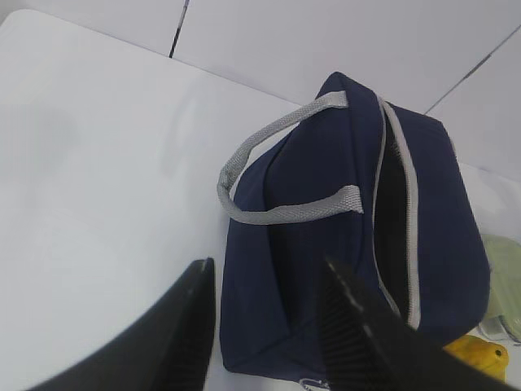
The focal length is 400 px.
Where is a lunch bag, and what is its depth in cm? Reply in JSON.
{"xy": [326, 244], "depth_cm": 27.4}
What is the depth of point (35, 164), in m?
0.397
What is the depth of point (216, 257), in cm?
42.5
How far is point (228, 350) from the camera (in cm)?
36.1
